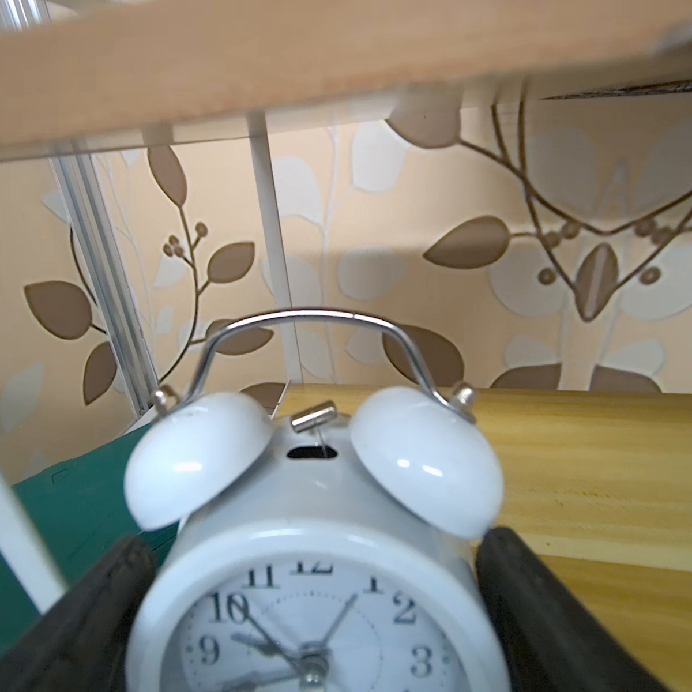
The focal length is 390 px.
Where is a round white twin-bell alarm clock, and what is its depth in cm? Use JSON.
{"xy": [235, 621], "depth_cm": 6.7}
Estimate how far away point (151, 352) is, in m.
0.608
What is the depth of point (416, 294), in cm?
45.3
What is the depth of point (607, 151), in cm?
34.6
